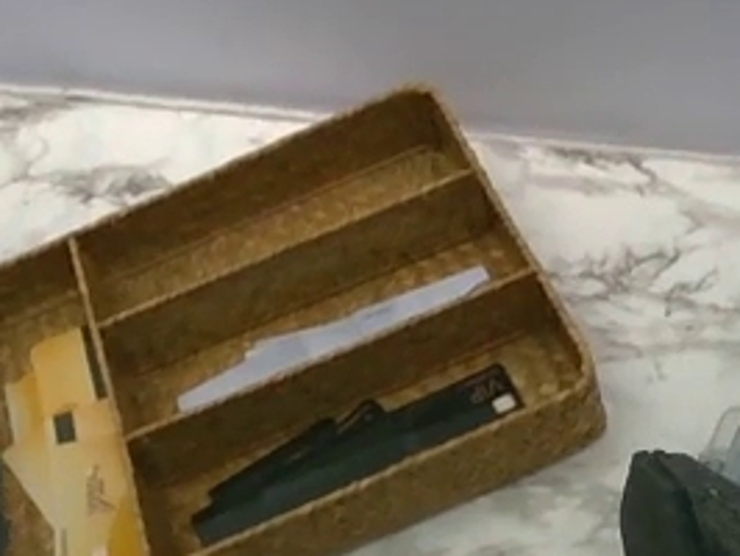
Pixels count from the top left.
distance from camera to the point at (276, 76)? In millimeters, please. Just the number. 798
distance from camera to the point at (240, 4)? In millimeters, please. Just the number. 748
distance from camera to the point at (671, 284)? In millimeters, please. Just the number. 654
